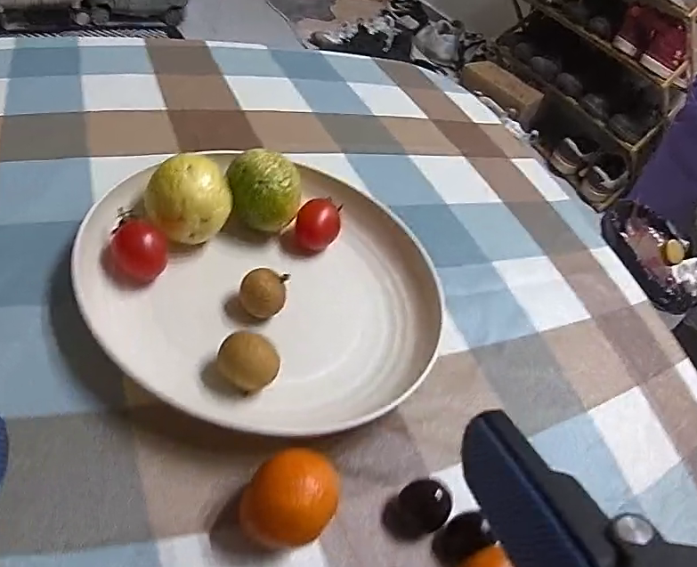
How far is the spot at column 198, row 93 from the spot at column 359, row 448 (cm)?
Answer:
around 32.8 cm
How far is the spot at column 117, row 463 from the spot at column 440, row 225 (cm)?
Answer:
around 28.2 cm
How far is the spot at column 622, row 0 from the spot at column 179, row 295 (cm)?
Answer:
around 170.4 cm
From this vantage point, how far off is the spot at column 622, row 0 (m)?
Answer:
around 1.382 m
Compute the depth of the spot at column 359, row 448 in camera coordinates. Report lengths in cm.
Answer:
around 25.5 cm
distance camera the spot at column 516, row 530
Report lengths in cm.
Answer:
around 9.3 cm
